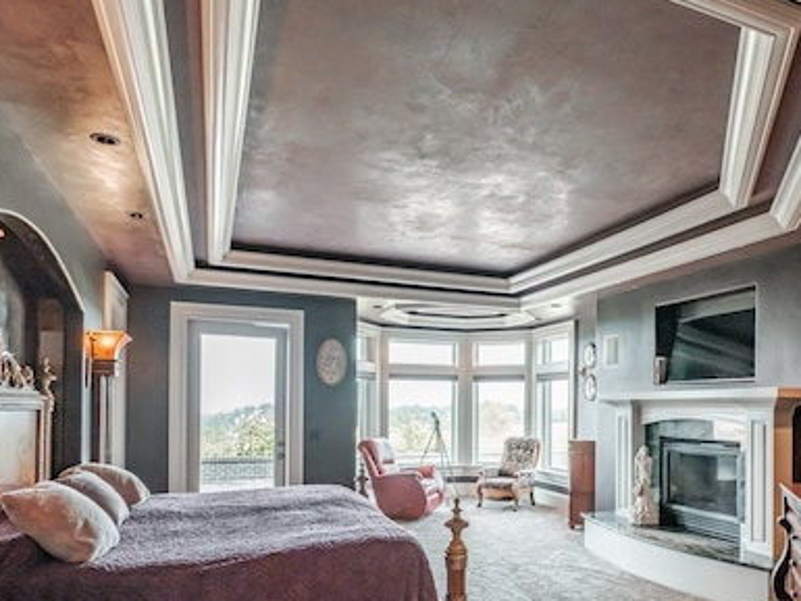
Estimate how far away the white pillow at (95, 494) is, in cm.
301.4
